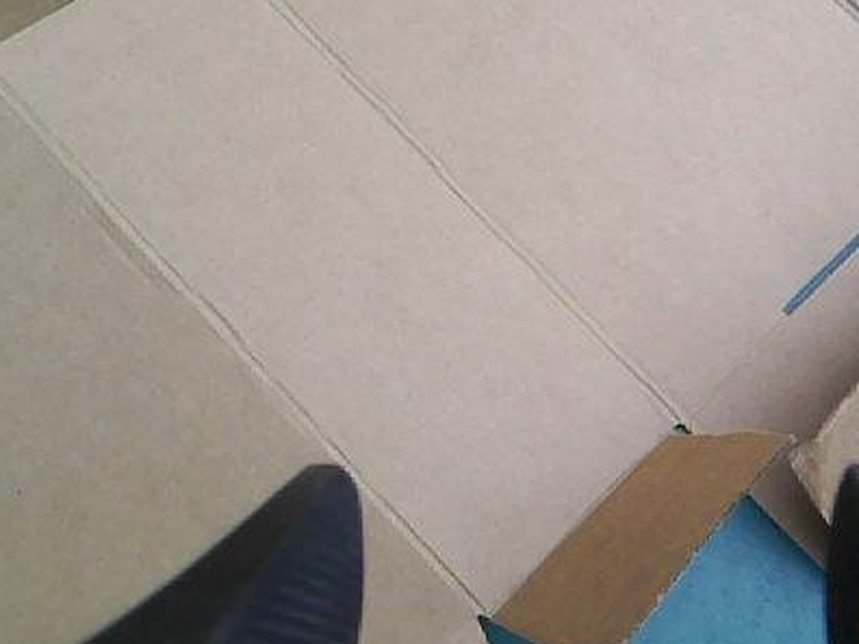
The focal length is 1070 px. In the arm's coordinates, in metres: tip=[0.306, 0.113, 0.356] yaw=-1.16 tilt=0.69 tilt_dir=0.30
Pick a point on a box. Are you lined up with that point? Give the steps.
Box: pixel (521, 148)
Going straight down, the gripper lands at: (503, 591)
Offset right in the image ≈ 0.000 m
Offset up in the image ≈ 0.167 m
Image right, in the arm's axes = (cos(yaw), sin(yaw)) = (cos(-1.16), sin(-1.16)) = (0.399, -0.917)
Image up, in the arm's axes = (-sin(yaw), cos(yaw)) = (0.917, 0.399)
Move = offset right × image right + offset up × image up = 0.000 × (0.399, -0.917) + 0.167 × (0.917, 0.399) = (0.153, 0.067) m
Goal = tip + move = (0.306, 0.113) + (0.153, 0.067) = (0.459, 0.180) m
Distance to move = √(0.153² + 0.067²) = 0.167 m
Lined up (within 0.02 m)? 0.167 ≥ 0.02, so no
